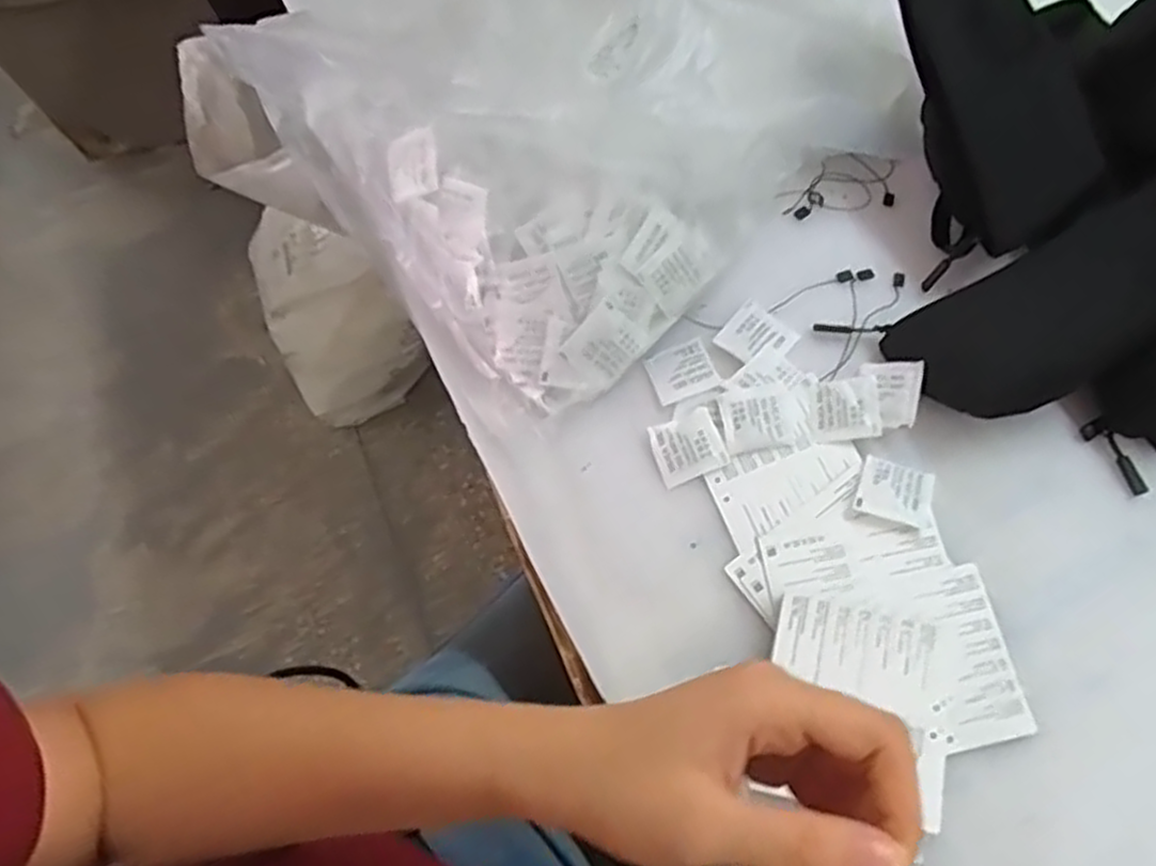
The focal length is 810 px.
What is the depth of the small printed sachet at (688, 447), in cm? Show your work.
Opposite edges: (654, 461), (720, 432)
Physical size ~ 4.2 cm
Size in pixels = sqrt((720 - 654)**2 + (461 - 432)**2) = 72 px
Depth = focal length * physical size / size in pixels = 810 * 4.2 / 72 = 47.2 cm
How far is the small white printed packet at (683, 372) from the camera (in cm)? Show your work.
Opposite edges: (651, 385), (712, 360)
Physical size ~ 4.0 cm
Size in pixels = sqrt((712 - 651)**2 + (385 - 360)**2) = 66 px
Depth = focal length * physical size / size in pixels = 810 * 4.0 / 66 = 49.1 cm
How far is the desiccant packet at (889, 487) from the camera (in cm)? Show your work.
Opposite edges: (854, 497), (933, 519)
Physical size ~ 4.7 cm
Size in pixels = sqrt((933 - 854)**2 + (519 - 497)**2) = 82 px
Depth = focal length * physical size / size in pixels = 810 * 4.7 / 82 = 46.4 cm
